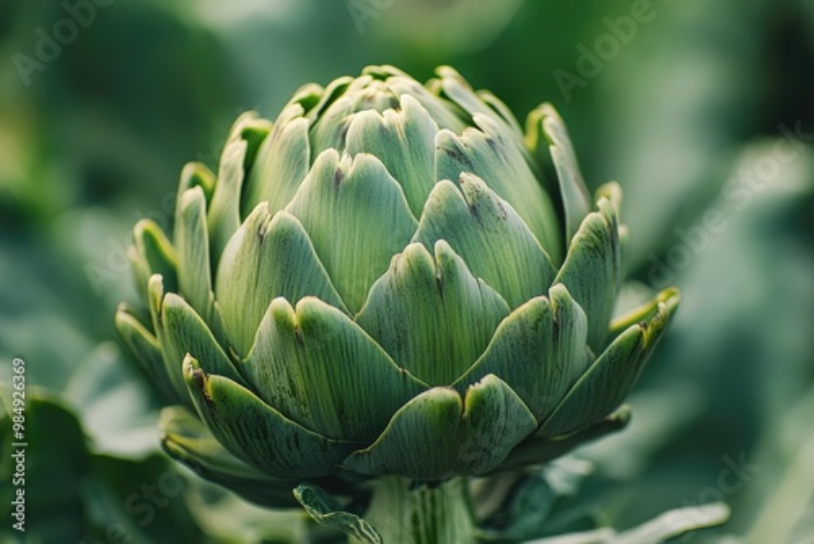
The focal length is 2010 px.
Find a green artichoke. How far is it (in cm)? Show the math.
Pixel: (385, 292)
Endpoints: (121, 326), (673, 292)
Span in the image = sqrt((673 - 121)**2 + (326 - 292)**2) = 553 px
True span ~ 10.5 cm
Depth = focal length * true span / span in the image = 2010 * 10.5 / 553 = 38.2 cm
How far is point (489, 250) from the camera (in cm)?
38.0
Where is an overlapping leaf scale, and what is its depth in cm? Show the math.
Pixel: (448, 434)
Endpoints: (345, 466), (528, 409)
Span in the image = sqrt((528 - 345)**2 + (466 - 409)**2) = 192 px
True span ~ 3.6 cm
Depth = focal length * true span / span in the image = 2010 * 3.6 / 192 = 37.7 cm
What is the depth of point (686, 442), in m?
0.54
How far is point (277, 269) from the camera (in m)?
0.38
